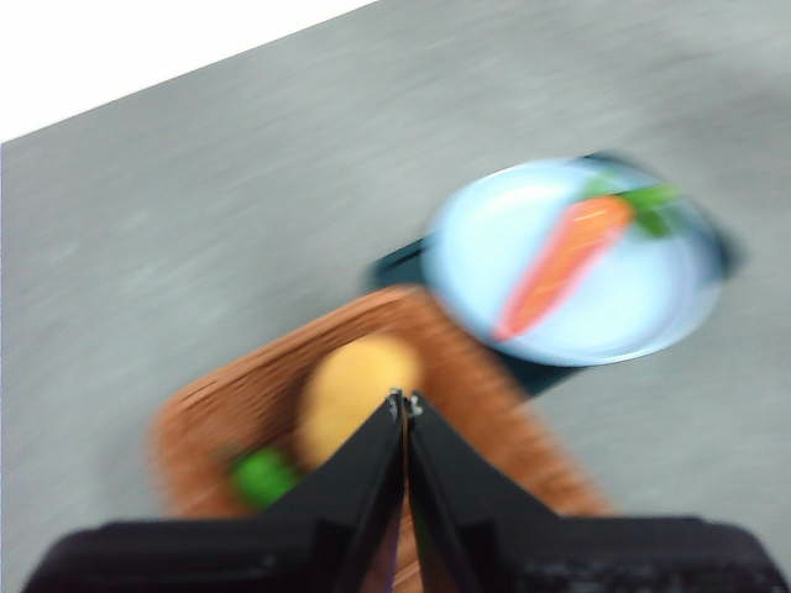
[request] If a waterline drawn on the image rose steadily from its bottom edge, which of the rounded yellow-brown potato or the carrot would it reach first?
[reply] The rounded yellow-brown potato
[request] Compared with the spot now at the image centre, does the carrot slip out of the picture later or earlier when the camera turns left?
[reply] Earlier
[request] If the rounded yellow-brown potato were exchanged with the carrot, would the rounded yellow-brown potato have to travel leftward in the camera's view?
[reply] No
